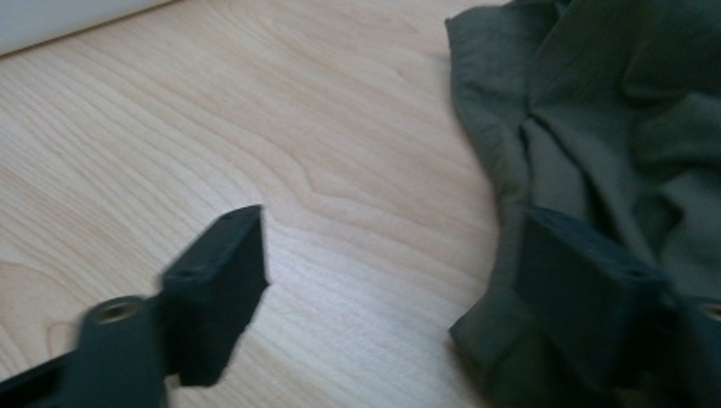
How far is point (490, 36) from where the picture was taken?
0.227 metres

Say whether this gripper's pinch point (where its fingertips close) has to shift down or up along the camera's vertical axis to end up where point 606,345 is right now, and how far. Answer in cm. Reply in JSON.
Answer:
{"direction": "down", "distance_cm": 1.8}

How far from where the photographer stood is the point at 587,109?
18.1 centimetres

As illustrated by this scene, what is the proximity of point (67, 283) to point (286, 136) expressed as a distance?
12.9 cm

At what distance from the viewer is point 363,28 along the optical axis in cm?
28.4

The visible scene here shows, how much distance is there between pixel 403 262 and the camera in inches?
6.67

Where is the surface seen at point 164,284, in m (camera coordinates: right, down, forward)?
(-0.033, 0.014, 0.063)

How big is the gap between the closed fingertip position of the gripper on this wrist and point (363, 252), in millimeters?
63

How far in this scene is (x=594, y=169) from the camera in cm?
15.1

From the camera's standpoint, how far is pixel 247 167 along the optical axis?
0.673 ft

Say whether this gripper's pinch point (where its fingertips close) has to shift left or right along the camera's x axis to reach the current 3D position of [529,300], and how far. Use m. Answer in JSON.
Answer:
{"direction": "right", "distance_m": 0.032}

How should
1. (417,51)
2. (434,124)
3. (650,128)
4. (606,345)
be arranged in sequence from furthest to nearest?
(417,51), (434,124), (650,128), (606,345)

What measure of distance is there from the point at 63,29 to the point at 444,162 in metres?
0.308

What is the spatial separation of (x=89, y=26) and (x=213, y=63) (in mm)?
121

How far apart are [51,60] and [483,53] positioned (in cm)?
30.8

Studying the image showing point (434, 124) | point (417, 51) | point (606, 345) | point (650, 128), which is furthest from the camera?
point (417, 51)

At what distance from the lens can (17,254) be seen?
0.582 ft

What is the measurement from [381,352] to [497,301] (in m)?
0.049

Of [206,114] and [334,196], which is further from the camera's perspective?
[206,114]

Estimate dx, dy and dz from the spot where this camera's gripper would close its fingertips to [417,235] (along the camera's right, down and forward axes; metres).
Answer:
(0.019, 0.009, 0.065)

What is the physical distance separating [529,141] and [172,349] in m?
0.171

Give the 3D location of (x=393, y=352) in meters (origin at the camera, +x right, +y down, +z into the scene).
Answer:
(0.014, 0.060, 0.147)

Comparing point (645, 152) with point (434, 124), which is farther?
point (434, 124)

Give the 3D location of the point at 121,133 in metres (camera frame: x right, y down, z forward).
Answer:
(-0.146, -0.043, 0.224)

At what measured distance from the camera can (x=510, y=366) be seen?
12.8 centimetres

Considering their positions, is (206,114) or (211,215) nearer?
(211,215)

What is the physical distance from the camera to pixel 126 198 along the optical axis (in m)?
0.195
